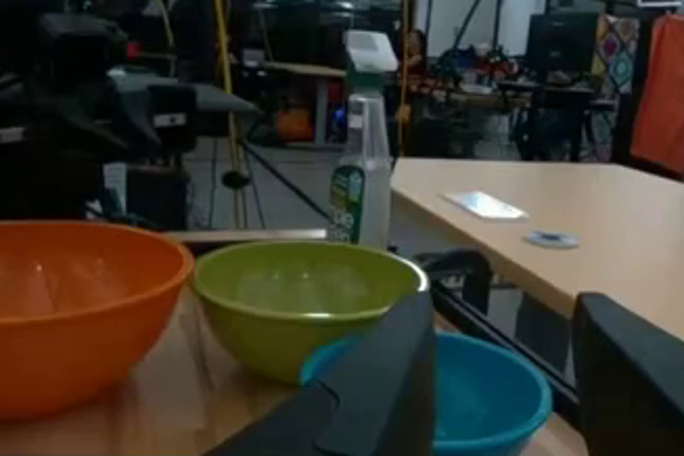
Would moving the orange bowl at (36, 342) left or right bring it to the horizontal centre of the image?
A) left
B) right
B
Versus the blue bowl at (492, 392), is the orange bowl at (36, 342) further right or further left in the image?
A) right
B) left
B
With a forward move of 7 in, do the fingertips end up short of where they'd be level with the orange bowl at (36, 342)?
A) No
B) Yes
B
